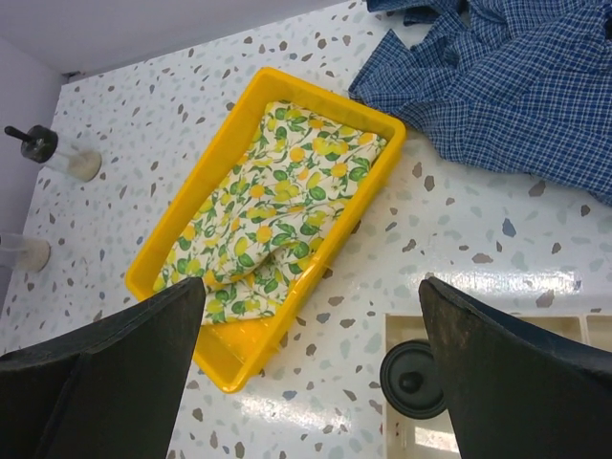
> How far should you strafe to line up with the yellow tray @ [232, 351]? Roughly is fine.
Left by 0.11 m.
> find the forward offset of the yellow tray @ [232, 351] from the fingertips along the approach axis
Roughly is fine.
0.12 m.
